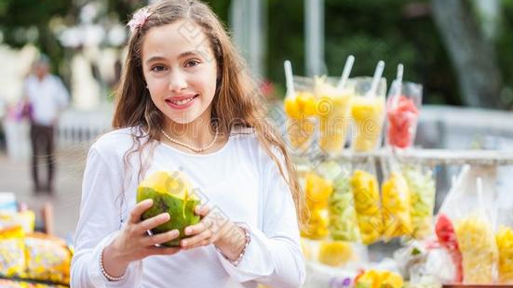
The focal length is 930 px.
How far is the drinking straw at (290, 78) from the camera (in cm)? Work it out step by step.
Endpoints: (287, 60), (290, 96)
Actual span ≈ 15.9 cm
Span in the image = sqrt((290 - 287)^2 + (96 - 60)^2) = 36 px
Distance from the camera = focal length * actual span / span in the image = 930 * 15.9 / 36 = 410.8 cm
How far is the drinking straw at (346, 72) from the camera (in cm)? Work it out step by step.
Endpoints: (352, 54), (341, 88)
Actual span ≈ 15.2 cm
Span in the image = sqrt((352 - 341)^2 + (88 - 54)^2) = 36 px
Distance from the camera = focal length * actual span / span in the image = 930 * 15.2 / 36 = 392.7 cm
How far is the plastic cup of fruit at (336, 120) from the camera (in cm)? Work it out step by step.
Endpoints: (333, 78), (333, 154)
Actual span ≈ 32.3 cm
Span in the image = 154 - 78 = 76 px
Distance from the camera = focal length * actual span / span in the image = 930 * 32.3 / 76 = 395.2 cm
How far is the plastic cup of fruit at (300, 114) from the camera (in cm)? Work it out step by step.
Endpoints: (298, 76), (302, 152)
Actual span ≈ 32.4 cm
Span in the image = sqrt((302 - 298)^2 + (152 - 76)^2) = 76 px
Distance from the camera = focal length * actual span / span in the image = 930 * 32.4 / 76 = 396.5 cm
